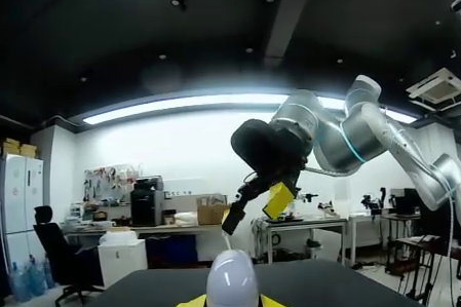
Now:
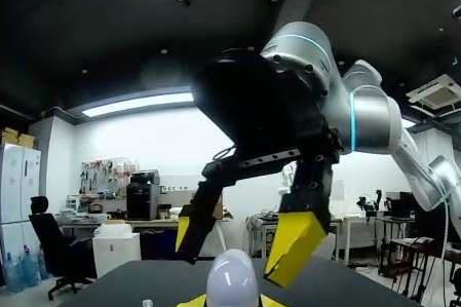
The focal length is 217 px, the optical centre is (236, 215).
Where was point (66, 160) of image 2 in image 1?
[69, 169]
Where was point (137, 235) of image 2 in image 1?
[142, 242]
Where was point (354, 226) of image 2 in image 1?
[360, 225]
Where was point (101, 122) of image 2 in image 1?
[102, 130]
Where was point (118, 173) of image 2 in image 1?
[121, 179]
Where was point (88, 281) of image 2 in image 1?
[95, 289]
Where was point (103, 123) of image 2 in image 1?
[104, 131]
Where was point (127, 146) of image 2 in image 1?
[130, 152]
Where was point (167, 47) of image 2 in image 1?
[165, 53]
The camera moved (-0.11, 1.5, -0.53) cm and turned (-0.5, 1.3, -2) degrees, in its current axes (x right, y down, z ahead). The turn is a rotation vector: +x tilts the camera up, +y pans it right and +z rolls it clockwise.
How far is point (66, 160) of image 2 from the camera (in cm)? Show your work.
Same point in image 1: (69, 169)
Lens distortion: too large to triangulate
Depth: about 286.7 cm
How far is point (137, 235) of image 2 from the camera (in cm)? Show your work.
Same point in image 1: (142, 242)
Lens distortion: too large to triangulate
Depth: about 218.0 cm
